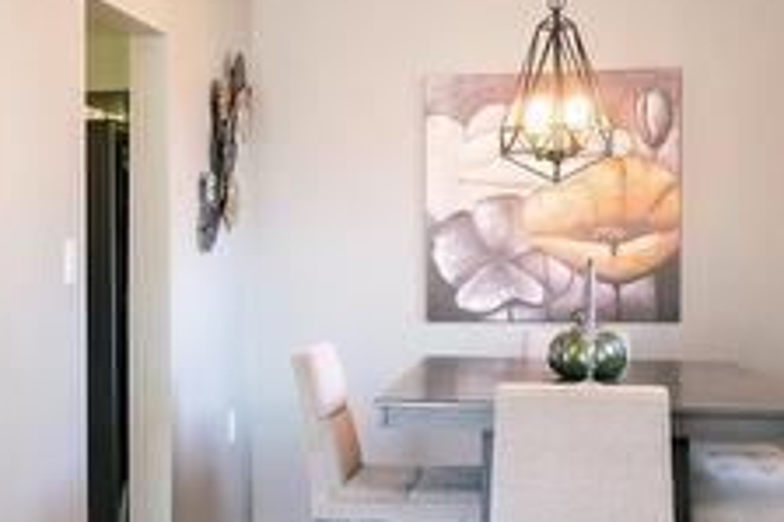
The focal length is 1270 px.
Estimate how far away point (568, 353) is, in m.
3.67
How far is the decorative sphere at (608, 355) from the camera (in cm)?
366.4
